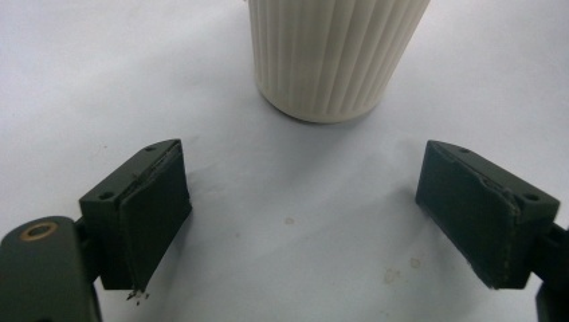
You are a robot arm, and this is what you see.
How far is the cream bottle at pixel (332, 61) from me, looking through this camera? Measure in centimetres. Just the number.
8.9
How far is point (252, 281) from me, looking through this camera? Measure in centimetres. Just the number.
9.3
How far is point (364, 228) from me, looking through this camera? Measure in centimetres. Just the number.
10.1
